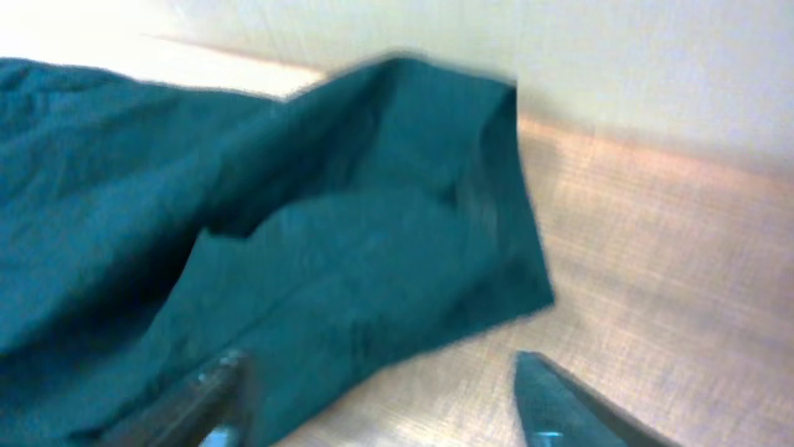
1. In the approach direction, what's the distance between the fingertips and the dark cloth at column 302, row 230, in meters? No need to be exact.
Approx. 0.09 m
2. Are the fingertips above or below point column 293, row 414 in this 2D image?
Above
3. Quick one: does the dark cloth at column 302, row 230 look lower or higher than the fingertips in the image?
Higher
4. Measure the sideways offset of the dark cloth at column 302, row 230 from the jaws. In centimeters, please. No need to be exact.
Left: 4 cm
